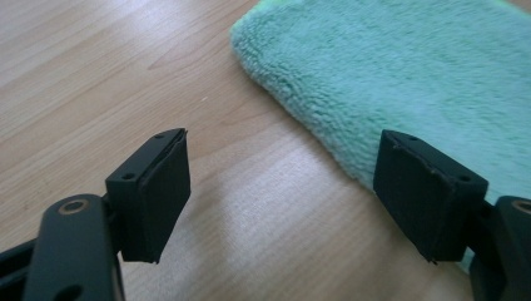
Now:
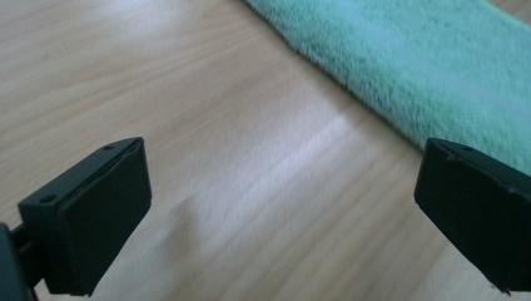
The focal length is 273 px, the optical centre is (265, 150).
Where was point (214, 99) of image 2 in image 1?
[247, 265]
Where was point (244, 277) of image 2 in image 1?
out of view
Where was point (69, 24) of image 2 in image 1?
[54, 151]
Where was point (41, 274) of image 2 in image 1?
on the gripper
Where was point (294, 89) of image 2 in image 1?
[356, 239]
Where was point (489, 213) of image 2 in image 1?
on the gripper
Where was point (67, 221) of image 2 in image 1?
on the gripper
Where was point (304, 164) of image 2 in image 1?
out of view
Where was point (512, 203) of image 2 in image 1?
on the gripper
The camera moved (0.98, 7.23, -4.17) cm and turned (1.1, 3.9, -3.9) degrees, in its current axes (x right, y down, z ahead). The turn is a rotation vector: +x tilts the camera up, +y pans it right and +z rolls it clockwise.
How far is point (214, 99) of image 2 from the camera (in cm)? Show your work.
Same point in image 1: (247, 265)
Lens distortion: small
Without the rotation = (247, 265) rotated by (-1.1, -3.9, 3.9) degrees = (220, 270)
Parallax in y = 270 - 99 = 171 px
Pixels from centre = 270 - 150 = 120 px
Depth = (focal length * move down - pixels from centre * move ahead) / parallax = (273 * 7.23 - 120 * (-4.17)) / 171 = (1973.79 - (-500.4)) / 171 = 2474.19 / 171 = 14.5 cm
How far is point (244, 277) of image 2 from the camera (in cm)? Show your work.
Same point in image 1: out of view, so can't triangulate
Estimated depth ≈ 10.9 cm
